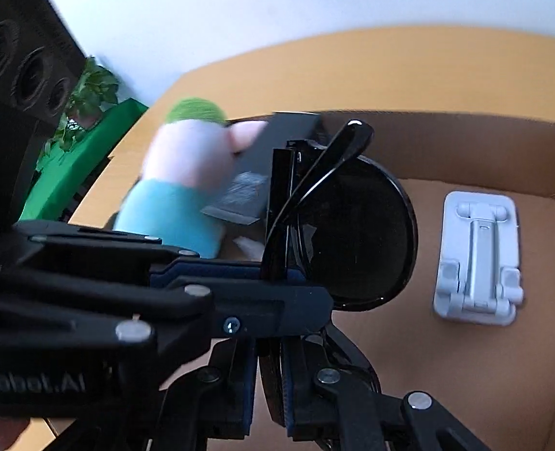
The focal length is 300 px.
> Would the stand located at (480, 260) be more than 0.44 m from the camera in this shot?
No.
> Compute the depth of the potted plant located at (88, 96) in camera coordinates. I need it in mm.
879 mm from the camera.
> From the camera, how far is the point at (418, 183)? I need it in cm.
Approximately 26.6 cm.
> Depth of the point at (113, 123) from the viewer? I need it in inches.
Depth: 40.4 in.
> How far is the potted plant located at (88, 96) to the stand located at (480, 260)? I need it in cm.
About 122.1 cm.
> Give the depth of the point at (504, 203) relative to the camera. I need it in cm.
About 19.5 cm.
